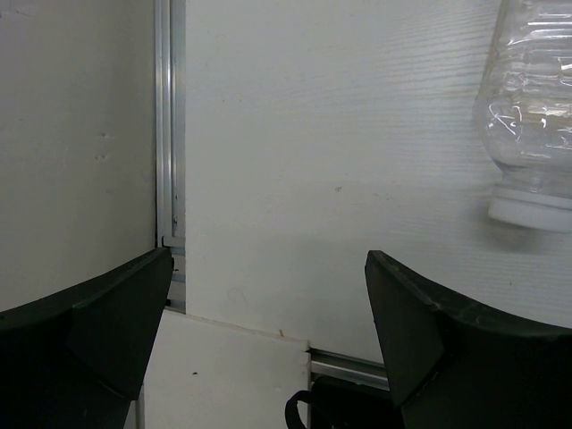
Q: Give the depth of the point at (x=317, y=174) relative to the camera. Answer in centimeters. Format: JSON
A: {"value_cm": 28.1}
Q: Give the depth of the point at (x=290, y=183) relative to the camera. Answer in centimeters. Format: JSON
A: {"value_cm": 29.3}
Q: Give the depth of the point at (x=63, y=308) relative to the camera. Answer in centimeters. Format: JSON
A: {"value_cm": 8.3}
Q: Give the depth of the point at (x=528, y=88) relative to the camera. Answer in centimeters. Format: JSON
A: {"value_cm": 20.9}
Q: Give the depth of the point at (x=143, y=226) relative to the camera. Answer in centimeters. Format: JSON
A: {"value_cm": 41.3}
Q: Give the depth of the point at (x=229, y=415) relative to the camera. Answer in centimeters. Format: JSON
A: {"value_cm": 33.3}
